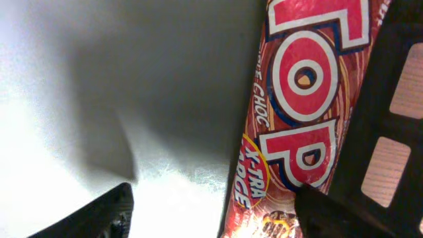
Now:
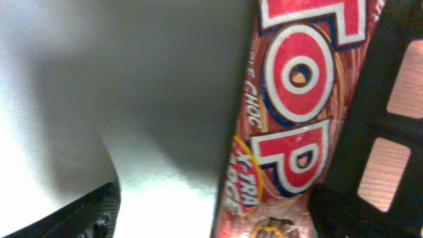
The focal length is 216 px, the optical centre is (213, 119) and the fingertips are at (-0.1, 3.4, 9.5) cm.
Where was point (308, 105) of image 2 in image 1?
[313, 105]
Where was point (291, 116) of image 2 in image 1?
[296, 115]
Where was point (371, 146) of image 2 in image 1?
[374, 145]
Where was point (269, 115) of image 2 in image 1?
[275, 114]
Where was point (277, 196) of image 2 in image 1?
[284, 190]
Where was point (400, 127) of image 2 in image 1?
[402, 127]
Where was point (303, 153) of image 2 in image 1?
[309, 150]
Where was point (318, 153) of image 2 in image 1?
[325, 151]
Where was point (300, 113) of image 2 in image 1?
[305, 113]
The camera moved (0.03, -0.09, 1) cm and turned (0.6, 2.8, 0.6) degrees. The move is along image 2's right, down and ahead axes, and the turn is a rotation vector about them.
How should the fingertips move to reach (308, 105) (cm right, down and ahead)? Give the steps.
Match in image 1: (313, 105)
Lens distortion: small
Without the rotation = (313, 105) rotated by (-0.6, -2.8, -0.6) degrees = (300, 107)
Shift in x = 300 - 308 = -8 px, too small to triangulate
Depth by eye ≈ 7.7 cm
Right of the camera = (x - centre x) × depth / focal length = (308 - 213) × 7.7 / 216 = 3.4 cm
Down from the camera = (y - centre y) × depth / focal length = (105 - 119) × 7.7 / 216 = -0.5 cm
From the fingertips = (right, down, depth) - fingertips = (3.4, -0.5, 7.7) - (-0.1, 3.4, 9.5) = (3.5, -3.9, -1.8) cm
Between the fingers? no
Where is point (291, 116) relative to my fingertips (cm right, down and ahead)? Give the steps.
Match in image 1: (296, 115)
Lens distortion: small
Without the rotation = (296, 115) rotated by (-0.6, -2.8, -0.6) degrees = (284, 117)
Shift in x = 284 - 291 = -7 px, too small to triangulate
Depth by eye ≈ 7.7 cm
Right of the camera = (x - centre x) × depth / focal length = (291 - 213) × 7.7 / 216 = 2.8 cm
Down from the camera = (y - centre y) × depth / focal length = (116 - 119) × 7.7 / 216 = -0.1 cm
From the fingertips = (right, down, depth) - fingertips = (2.8, -0.1, 7.7) - (-0.1, 3.4, 9.5) = (2.9, -3.5, -1.8) cm
Between the fingers? no
